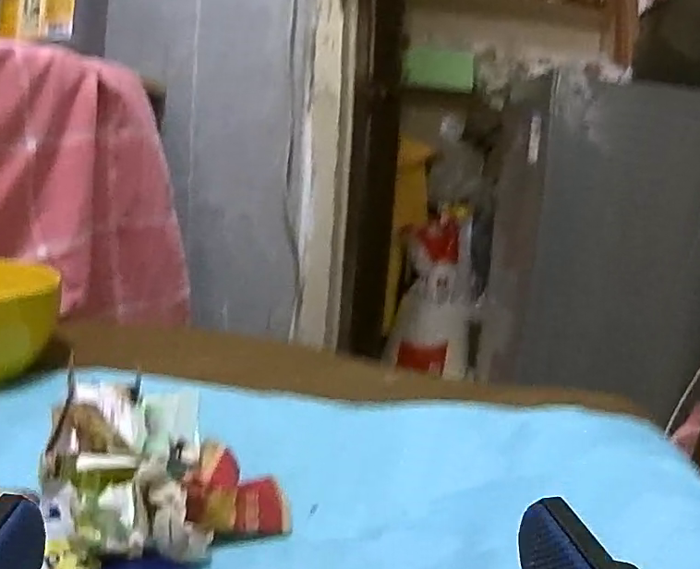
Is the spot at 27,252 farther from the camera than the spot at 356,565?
Yes

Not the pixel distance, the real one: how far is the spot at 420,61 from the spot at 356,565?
176.9 cm

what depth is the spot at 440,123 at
167.5 cm

